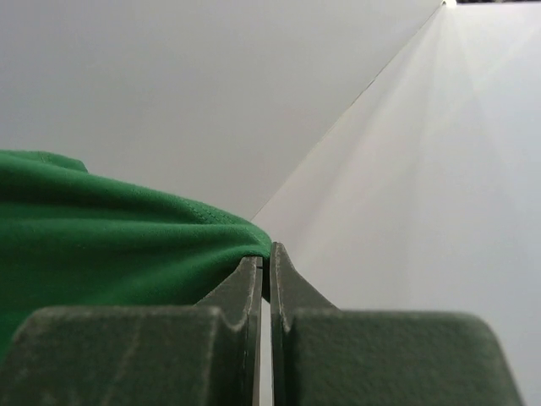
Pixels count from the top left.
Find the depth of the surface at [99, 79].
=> 59.0 centimetres.
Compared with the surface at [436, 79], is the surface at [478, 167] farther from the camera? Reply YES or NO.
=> NO.
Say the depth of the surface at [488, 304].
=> 28.6 centimetres.
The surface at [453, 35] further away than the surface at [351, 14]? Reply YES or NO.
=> NO.
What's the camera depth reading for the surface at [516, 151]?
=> 33.4 centimetres.
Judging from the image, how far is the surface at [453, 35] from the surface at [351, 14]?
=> 18.1 centimetres.
